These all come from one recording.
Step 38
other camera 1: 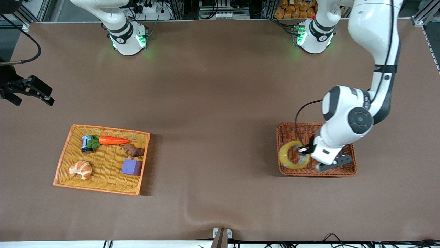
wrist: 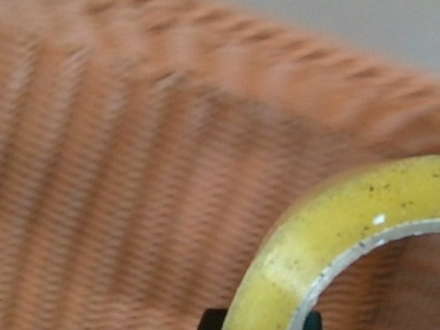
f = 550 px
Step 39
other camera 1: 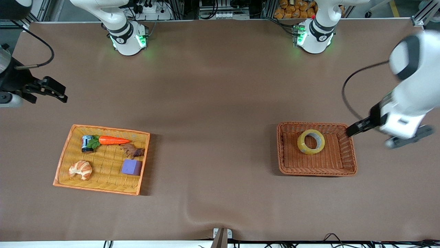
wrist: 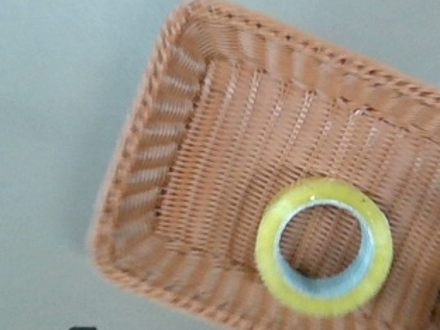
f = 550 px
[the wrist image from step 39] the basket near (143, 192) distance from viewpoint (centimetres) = 48.6
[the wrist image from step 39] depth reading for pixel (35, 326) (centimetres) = 54.4
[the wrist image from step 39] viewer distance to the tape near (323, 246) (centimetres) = 50.0
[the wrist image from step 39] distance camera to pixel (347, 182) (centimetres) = 48.9
